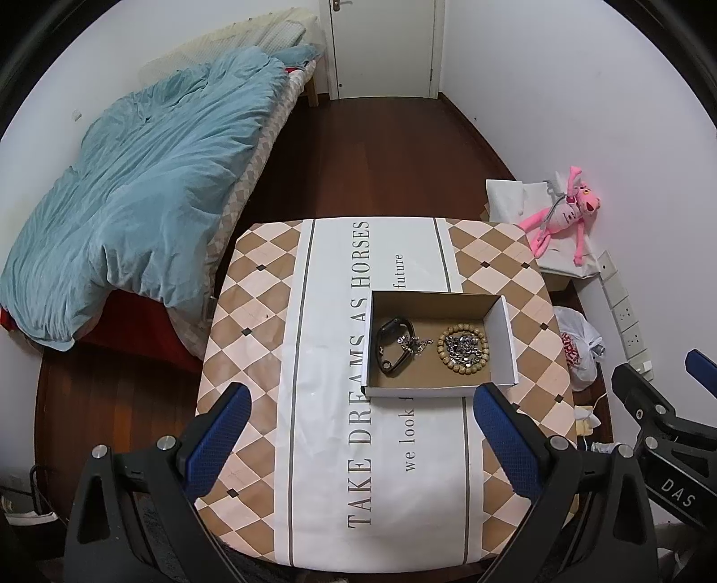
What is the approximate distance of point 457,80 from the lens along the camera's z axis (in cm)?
143.6

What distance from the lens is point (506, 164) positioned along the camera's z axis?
3.889 feet

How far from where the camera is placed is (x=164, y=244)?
0.358 m

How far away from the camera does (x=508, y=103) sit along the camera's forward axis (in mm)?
970

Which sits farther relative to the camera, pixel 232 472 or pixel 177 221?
pixel 177 221

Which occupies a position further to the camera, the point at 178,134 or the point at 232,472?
the point at 178,134

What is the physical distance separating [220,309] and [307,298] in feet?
0.494

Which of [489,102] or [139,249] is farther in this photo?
[489,102]

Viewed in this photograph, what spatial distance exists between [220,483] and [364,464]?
20.2 centimetres

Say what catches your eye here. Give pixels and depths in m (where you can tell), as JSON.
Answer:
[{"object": "blue duvet", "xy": [135, 202], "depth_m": 0.342}, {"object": "table", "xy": [251, 314], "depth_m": 0.407}, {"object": "black watch", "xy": [393, 345], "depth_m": 0.373}, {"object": "wooden bead bracelet", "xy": [463, 348]}, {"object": "open cardboard box", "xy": [502, 341], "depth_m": 0.316}]

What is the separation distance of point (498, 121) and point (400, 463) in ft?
5.335

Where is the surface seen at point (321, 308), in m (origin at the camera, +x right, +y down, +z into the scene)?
(-0.058, 0.005, 0.409)

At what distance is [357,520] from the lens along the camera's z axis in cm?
26.3

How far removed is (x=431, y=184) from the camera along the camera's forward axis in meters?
1.233

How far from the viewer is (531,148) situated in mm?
916

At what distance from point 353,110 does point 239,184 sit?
1652mm

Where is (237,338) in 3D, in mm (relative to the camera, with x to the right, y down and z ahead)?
(-187, 51, 388)

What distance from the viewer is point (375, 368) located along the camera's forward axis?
358 millimetres
